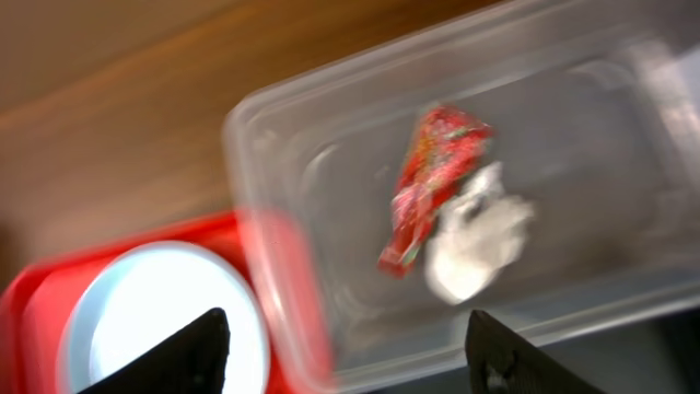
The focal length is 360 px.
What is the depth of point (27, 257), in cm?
34.9
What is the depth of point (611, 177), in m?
0.277
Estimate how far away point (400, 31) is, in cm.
32.4
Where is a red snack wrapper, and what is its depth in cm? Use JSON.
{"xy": [453, 136], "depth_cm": 28.6}
